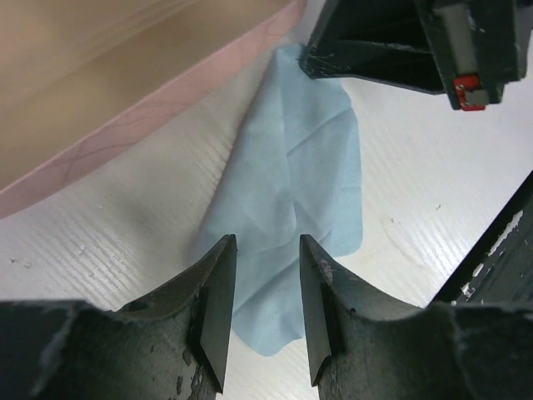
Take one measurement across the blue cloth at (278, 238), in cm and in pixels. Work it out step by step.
Real size ≈ 15.2 cm
Endpoints: (239, 336), (341, 85)
Size in pixels = √((341 - 239)² + (336 - 85)²) = 271 px
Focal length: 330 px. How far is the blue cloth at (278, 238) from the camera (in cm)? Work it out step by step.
Distance = focal length · real size / size in pixels = 330 · 15.2 / 271 = 18.5 cm
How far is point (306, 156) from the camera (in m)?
0.18
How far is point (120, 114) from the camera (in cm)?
10.3
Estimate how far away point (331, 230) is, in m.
0.19
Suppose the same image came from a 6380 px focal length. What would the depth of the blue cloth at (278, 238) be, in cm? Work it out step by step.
Distance = focal length · real size / size in pixels = 6380 · 15.2 / 271 = 357.8 cm
